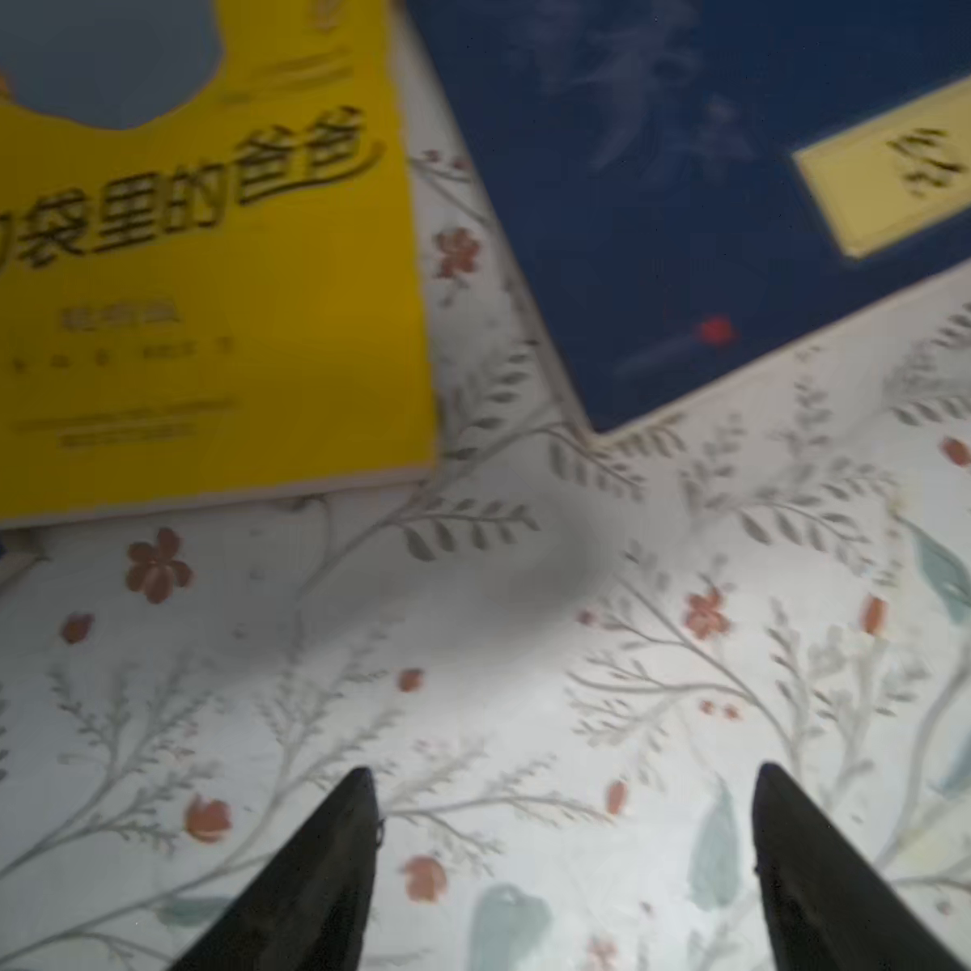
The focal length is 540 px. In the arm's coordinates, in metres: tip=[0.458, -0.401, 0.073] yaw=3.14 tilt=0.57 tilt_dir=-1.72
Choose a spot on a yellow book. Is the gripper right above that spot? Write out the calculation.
Yellow book: pixel (103, 337)
Going straight down, the gripper lands at: (543, 708)
Gap right in the image ≈ -0.099 m
Gap up in the image ≈ 0.084 m
Image right, in the arm's axes = (cos(yaw), sin(yaw)) = (cos(3.14), sin(3.14)) = (-1.000, 0.002)
Image up, in the arm's axes = (-sin(yaw), cos(yaw)) = (-0.002, -1.000)
Move = gap right × image right + gap up × image up = -0.099 × (-1.000, 0.002) + 0.084 × (-0.002, -1.000) = (0.099, -0.084) m
Goal = tip + move = (0.458, -0.401) + (0.099, -0.084) = (0.557, -0.485) m
Length of the move = √(0.099² + (-0.084)²) = 0.130 m
Lined up (within 0.02 m)? 0.130 ≥ 0.02, so no
